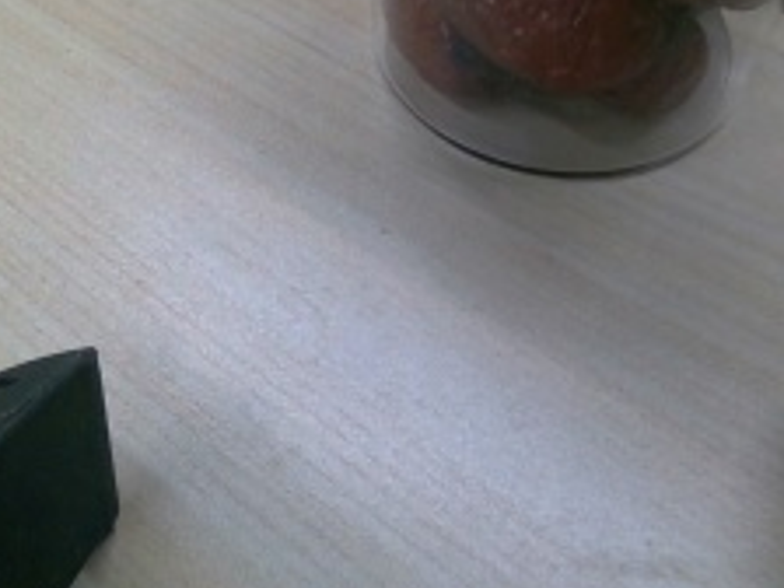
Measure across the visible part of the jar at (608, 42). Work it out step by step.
Real size ≈ 5.6 cm
Endpoints: (383, 42), (757, 42)
Size in the image = 757 − 383 = 374 px
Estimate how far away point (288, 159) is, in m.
0.123
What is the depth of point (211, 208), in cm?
11.8
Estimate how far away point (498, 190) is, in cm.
11.9
